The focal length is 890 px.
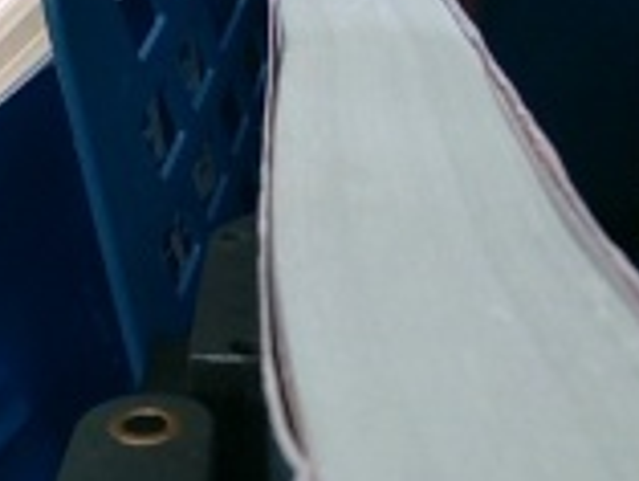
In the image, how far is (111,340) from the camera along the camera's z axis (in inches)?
6.90

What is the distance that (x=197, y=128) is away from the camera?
15.4cm

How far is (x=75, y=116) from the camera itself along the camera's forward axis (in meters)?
0.116

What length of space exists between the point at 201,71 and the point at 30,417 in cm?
6.9

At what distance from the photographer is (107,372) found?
178mm

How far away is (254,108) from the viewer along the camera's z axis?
18.3 centimetres

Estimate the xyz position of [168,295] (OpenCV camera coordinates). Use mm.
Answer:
(-24, 9, 142)

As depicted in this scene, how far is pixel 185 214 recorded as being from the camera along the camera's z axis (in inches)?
5.87

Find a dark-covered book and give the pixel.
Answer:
(482, 352)

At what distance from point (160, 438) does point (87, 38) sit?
0.064 metres

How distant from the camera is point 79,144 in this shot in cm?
11.8

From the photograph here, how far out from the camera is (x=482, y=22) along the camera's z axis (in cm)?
19.5

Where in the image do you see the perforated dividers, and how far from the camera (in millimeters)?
[164,124], 143 millimeters

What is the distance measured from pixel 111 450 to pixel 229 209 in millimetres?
101

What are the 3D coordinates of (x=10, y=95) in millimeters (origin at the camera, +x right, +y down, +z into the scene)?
(-45, -21, 127)
